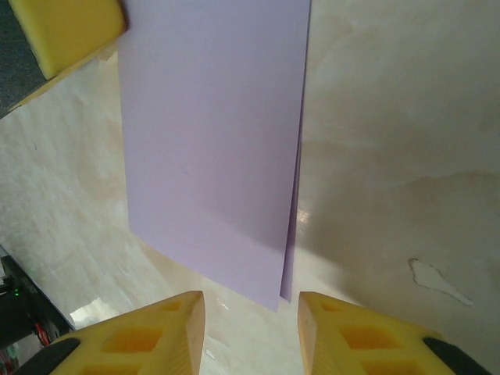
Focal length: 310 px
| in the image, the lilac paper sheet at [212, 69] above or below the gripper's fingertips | above |
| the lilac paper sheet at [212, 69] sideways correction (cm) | left by 1.4 |
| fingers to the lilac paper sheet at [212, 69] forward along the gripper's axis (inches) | 1.9 |
